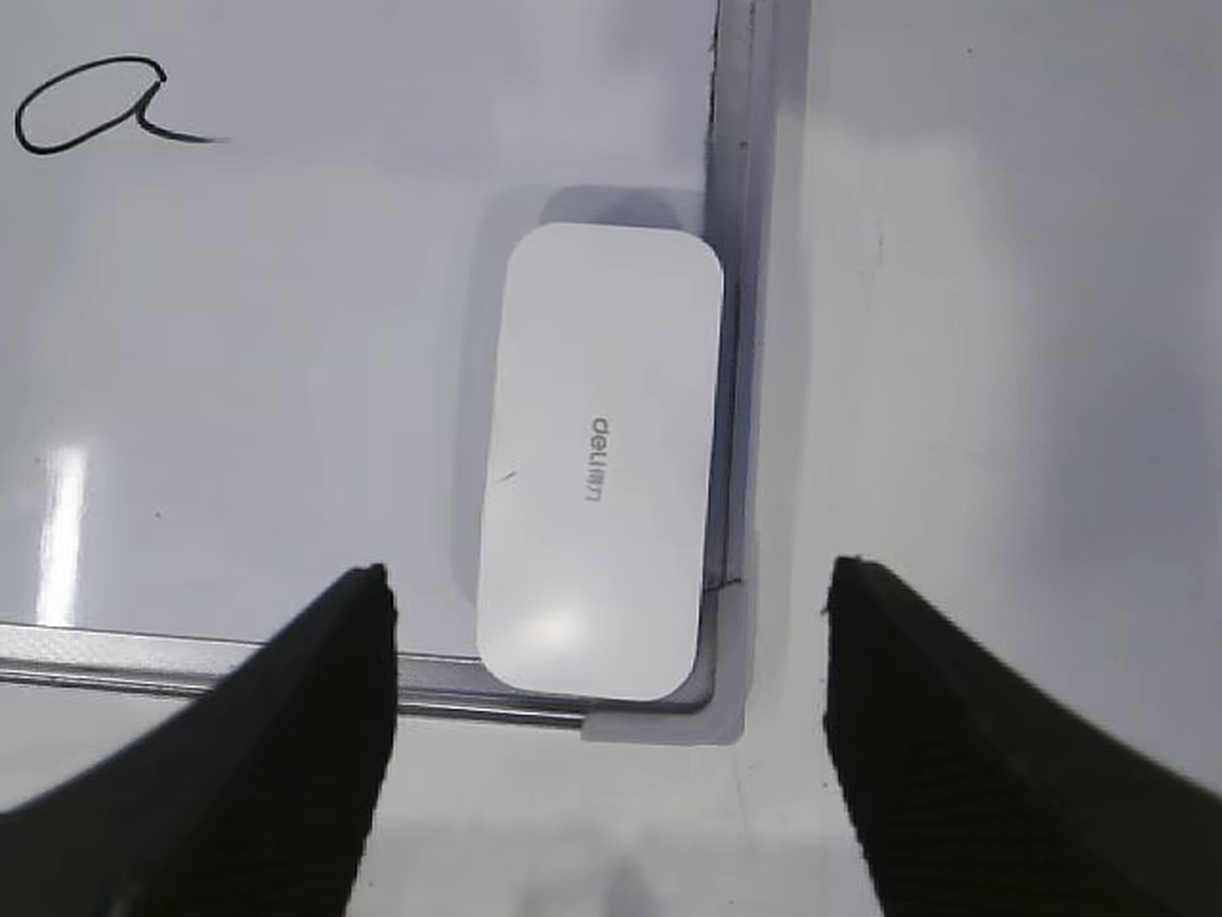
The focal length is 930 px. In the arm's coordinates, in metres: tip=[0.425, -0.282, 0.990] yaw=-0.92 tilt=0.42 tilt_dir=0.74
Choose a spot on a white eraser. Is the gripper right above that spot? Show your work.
White eraser: pixel (596, 461)
Where the gripper would land: (618, 513)
Offset right in the picture: about -0.006 m
Offset up in the picture: about 0.015 m
Picture right, in the arm's axes = (cos(yaw), sin(yaw)) = (cos(-0.92), sin(-0.92)) = (0.606, -0.796)
Picture up, in the arm's axes = (-sin(yaw), cos(yaw)) = (0.796, 0.606)
Move = offset right * picture right + offset up * picture up = -0.006 * (0.606, -0.796) + 0.015 * (0.796, 0.606) = (0.008, 0.014) m
Target = tip + move = (0.425, -0.282) + (0.008, 0.014) = (0.433, -0.268) m
Distance to move = sqrt(0.008^2 + 0.014^2) = 0.016 m
Lined up (within 0.02 m)? 0.016 < 0.02, so yes
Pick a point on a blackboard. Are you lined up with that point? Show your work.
Blackboard: pixel (289, 383)
Where the gripper would land: (618, 513)
Offset right in the picture: about -0.106 m
Offset up in the picture: about 0.038 m
Picture right, in the arm's axes = (cos(yaw), sin(yaw)) = (cos(-0.92), sin(-0.92)) = (0.606, -0.796)
Picture up, in the arm's axes = (-sin(yaw), cos(yaw)) = (0.796, 0.606)
Move = offset right * picture right + offset up * picture up = -0.106 * (0.606, -0.796) + 0.038 * (0.796, 0.606) = (-0.034, 0.107) m
Target = tip + move = (0.425, -0.282) + (-0.034, 0.107) = (0.391, -0.175) m
Distance to move = sqrt((-0.034)^2 + 0.107^2) = 0.112 m
Lined up (within 0.02 m)? 0.112 >= 0.02, so no
